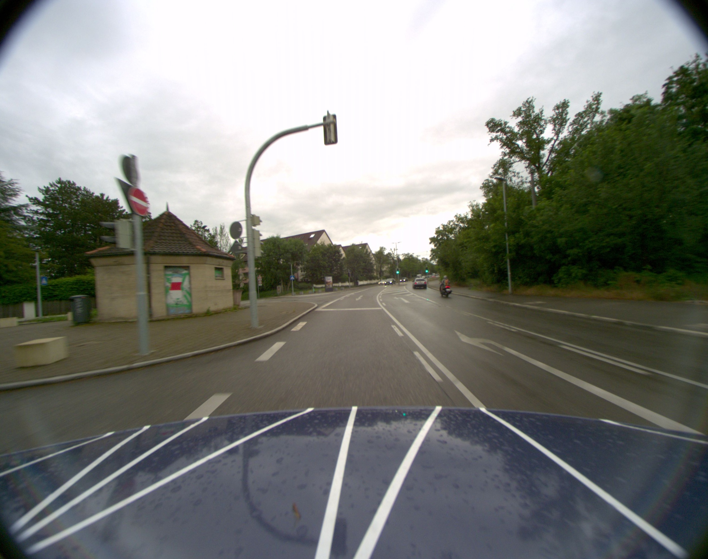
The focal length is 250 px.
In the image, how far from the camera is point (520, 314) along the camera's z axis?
1048cm

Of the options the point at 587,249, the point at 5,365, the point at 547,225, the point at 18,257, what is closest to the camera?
the point at 5,365

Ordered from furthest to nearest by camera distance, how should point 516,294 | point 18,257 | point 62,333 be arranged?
point 18,257 → point 516,294 → point 62,333

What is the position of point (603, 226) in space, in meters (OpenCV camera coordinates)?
(13.91, -3.11, 13.93)

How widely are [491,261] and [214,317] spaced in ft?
64.6

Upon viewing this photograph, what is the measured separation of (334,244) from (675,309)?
5754 cm

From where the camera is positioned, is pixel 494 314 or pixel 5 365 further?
pixel 494 314

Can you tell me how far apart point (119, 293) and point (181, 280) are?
6.46 feet

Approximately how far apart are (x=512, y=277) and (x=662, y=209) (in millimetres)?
8218

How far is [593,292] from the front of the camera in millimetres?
12724

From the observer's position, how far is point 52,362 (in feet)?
16.4

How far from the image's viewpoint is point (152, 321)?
30.6ft

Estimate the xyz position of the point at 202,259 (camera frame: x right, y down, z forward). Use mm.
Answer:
(-6402, -959, 10425)

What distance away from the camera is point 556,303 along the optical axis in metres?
12.3

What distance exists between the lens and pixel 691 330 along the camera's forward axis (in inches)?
248

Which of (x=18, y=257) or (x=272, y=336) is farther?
(x=18, y=257)

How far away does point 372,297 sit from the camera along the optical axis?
879 inches

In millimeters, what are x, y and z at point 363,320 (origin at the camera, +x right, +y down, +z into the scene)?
(326, 1548, 10067)

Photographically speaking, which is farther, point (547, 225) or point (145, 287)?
point (547, 225)

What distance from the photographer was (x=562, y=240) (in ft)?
51.7

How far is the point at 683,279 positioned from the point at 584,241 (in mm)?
3697

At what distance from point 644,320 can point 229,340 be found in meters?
12.4

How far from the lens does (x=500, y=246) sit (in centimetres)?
1792
